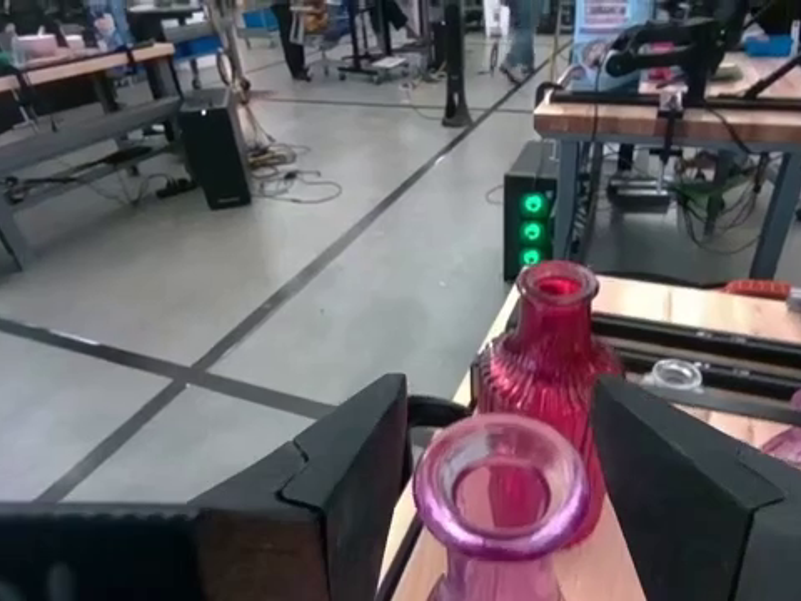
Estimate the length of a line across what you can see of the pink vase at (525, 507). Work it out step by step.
Actual span ~ 3.1 cm
Opposite edges: (418, 507), (586, 507)
Span in the image = 586 - 418 = 168 px
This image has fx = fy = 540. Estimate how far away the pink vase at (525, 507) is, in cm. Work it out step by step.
Depth = focal length * actual span / span in the image = 540 * 3.1 / 168 = 10.0 cm
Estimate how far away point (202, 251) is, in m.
2.752
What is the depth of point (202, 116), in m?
2.997
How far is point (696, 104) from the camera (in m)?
1.458
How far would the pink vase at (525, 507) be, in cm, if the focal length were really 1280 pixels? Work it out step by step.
Depth = focal length * actual span / span in the image = 1280 * 3.1 / 168 = 23.6 cm
